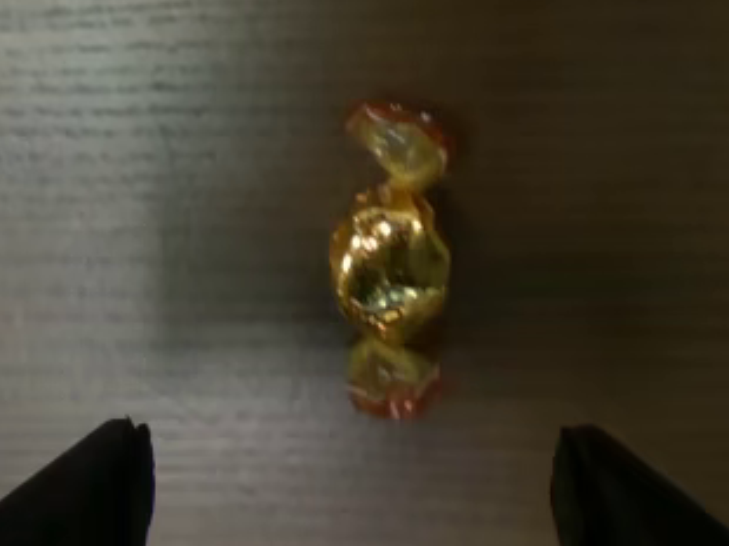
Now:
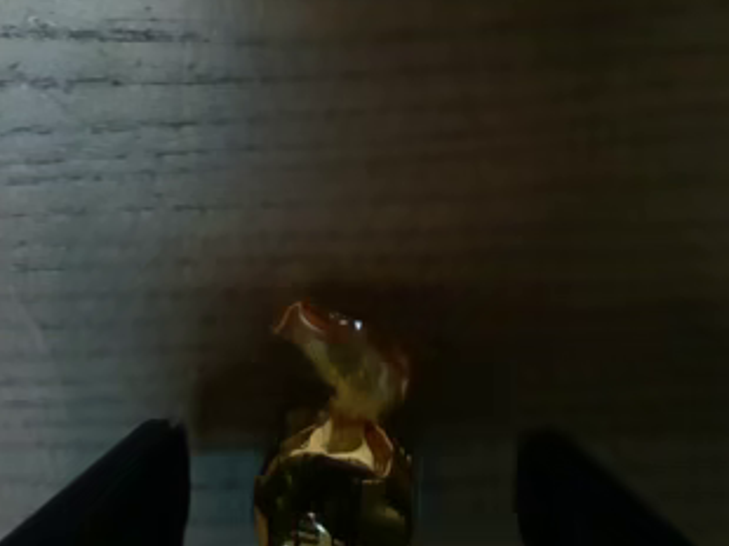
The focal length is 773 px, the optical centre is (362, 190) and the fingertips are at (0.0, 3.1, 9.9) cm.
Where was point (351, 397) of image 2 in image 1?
[404, 173]
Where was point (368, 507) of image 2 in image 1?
[414, 255]
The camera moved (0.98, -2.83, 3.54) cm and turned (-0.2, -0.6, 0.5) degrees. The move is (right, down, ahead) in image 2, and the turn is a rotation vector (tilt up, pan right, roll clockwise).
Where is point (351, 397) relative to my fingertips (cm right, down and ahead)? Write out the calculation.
Same point in image 1: (404, 173)
Lens distortion: small
Corrected for the turn = (404, 173) rotated by (0.2, 0.6, -0.5) degrees = (412, 170)
Shift in y = 170 - 397 = -227 px
Pixels from centre = 170 - 190 = -20 px
Depth = (focal length * move down - pixels from centre * move ahead) / shift = (773 * (-2.83) - (-20) * 3.54) / (-227) = (-2187.59 - (-70.8)) / (-227) = -2116.79 / (-227) = 9.3 cm
Right of the camera = (x - centre x) * depth / focal length = (351 - 362) * 9.3 / 773 = -0.1 cm
Down from the camera = (y - centre y) * depth / focal length = (397 - 190) * 9.3 / 773 = 2.5 cm
From the fingertips = (right, down, depth) - fingertips = (-0.1, 2.5, 9.3) - (0.0, 3.1, 9.9) = (-0.1, -0.6, -0.6) cm
Between the fingers? yes
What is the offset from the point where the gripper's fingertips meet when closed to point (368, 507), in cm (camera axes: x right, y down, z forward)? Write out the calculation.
Same point in image 1: (414, 255)
Lens distortion: small
Corrected for the turn = (414, 255) rotated by (0.2, 0.6, -0.5) degrees = (423, 252)
Shift in y = 252 - 507 = -255 px
Pixels from centre = 252 - 190 = 62 px
Depth = (focal length * move down - pixels from centre * move ahead) / shift = (773 * (-2.83) - 62 * 3.54) / (-255) = (-2187.59 - 219.48) / (-255) = -2407.07 / (-255) = 9.4 cm
Right of the camera = (x - centre x) * depth / focal length = (368 - 362) * 9.4 / 773 = 0.1 cm
Down from the camera = (y - centre y) * depth / focal length = (507 - 190) * 9.4 / 773 = 3.9 cm
From the fingertips = (right, down, depth) - fingertips = (0.1, 3.9, 9.4) - (0.0, 3.1, 9.9) = (0.1, 0.8, -0.5) cm
Between the fingers? yes
